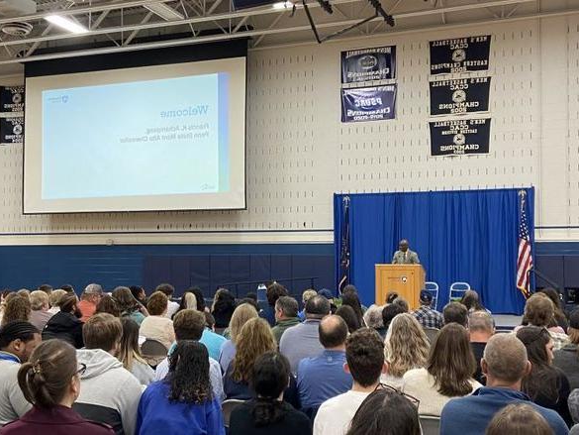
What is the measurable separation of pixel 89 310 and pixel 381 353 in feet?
16.3

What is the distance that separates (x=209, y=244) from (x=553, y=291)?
29.4 ft

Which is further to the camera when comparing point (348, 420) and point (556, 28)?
point (556, 28)

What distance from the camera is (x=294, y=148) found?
1495 centimetres

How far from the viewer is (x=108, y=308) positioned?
19.3 feet

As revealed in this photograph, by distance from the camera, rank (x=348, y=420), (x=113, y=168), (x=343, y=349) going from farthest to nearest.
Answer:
1. (x=113, y=168)
2. (x=343, y=349)
3. (x=348, y=420)

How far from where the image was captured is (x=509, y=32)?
13.6 metres

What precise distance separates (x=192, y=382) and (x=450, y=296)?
11.1 m

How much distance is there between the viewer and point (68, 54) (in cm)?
1562

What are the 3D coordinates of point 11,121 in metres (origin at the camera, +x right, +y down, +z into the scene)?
(-7.35, -2.54, 17.43)

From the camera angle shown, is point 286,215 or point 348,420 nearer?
point 348,420

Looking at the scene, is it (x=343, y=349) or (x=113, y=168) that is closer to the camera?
(x=343, y=349)

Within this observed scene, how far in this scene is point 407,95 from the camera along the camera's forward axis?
46.5 feet

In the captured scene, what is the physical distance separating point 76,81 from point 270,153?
17.4 ft

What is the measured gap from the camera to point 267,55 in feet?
49.9

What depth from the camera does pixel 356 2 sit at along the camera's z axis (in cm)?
1414

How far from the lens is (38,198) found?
16.5 metres

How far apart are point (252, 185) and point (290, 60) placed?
9.54ft

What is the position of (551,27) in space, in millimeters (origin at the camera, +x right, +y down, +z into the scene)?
(5085, -3692, 13364)

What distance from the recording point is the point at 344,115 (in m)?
14.6

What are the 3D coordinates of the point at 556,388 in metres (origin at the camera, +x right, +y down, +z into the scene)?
(1.38, 0.89, 3.57)

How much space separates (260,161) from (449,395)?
12031mm

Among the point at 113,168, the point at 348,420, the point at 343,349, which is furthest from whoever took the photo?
the point at 113,168
